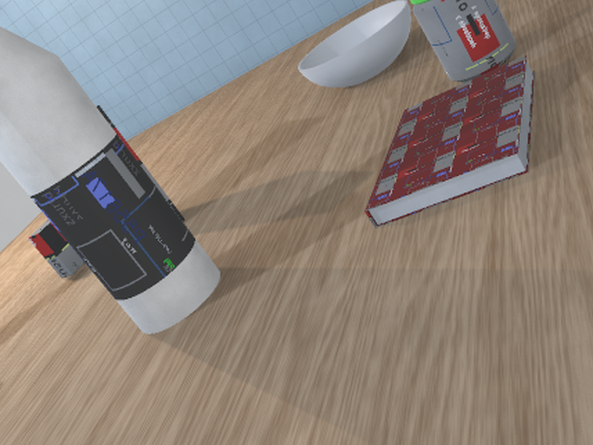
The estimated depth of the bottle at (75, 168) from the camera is 56.6 cm.
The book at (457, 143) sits 55.2 cm from the camera.
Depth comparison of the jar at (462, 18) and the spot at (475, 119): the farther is the jar at (462, 18).
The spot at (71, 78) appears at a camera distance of 57.9 cm.
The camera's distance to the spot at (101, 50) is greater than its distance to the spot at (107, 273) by 95.9 cm.
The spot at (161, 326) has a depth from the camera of 62.2 cm.
